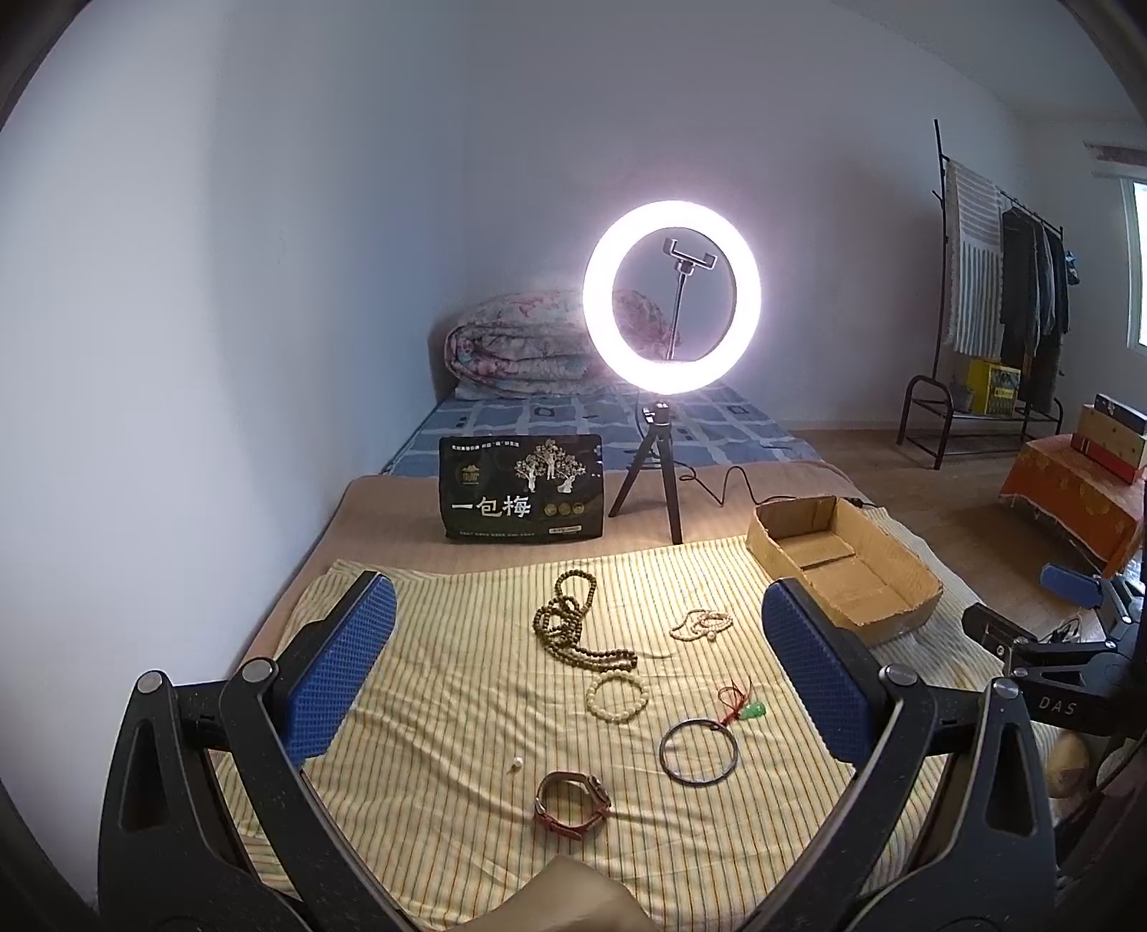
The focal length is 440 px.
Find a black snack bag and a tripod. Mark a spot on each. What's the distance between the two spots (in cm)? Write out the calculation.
Black snack bag: at (522, 488), depth ≈ 62.0 cm
Tripod: at (659, 416), depth ≈ 61.7 cm
Difference across the image ≈ 21.9 cm
Depth difference = 62.0 - 61.7 = 0.3 cm
Straight-line distance = √(difference across the image² + depth difference²) = √(21.9² + 0.3²) = 21.9 cm
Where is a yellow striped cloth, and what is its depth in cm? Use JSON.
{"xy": [459, 717], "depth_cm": 34.8}
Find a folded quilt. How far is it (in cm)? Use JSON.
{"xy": [517, 345], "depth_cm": 133.3}
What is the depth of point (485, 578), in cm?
54.5
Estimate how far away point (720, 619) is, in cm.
46.9
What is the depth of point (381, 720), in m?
0.333
